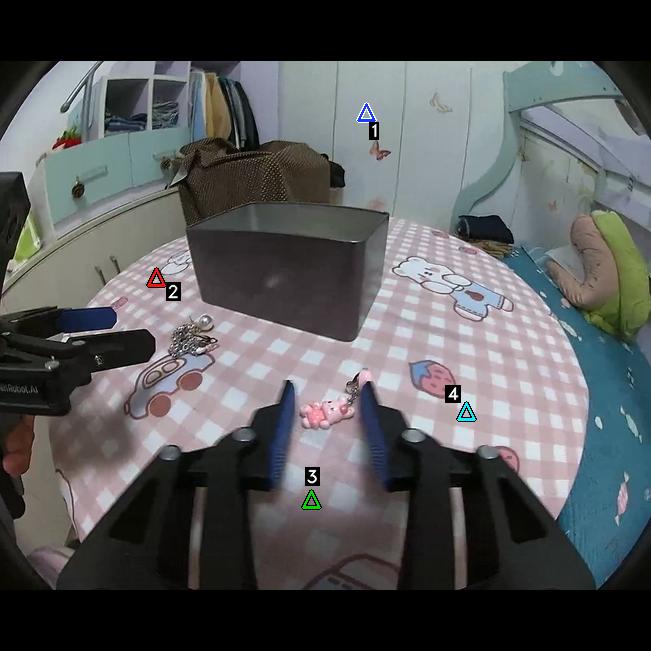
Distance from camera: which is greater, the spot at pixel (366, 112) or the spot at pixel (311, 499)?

The more distant is the spot at pixel (366, 112).

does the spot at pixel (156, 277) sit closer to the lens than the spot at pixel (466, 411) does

no

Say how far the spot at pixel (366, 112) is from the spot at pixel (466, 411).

1579 millimeters

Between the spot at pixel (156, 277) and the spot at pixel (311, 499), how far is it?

Around 288 millimeters.

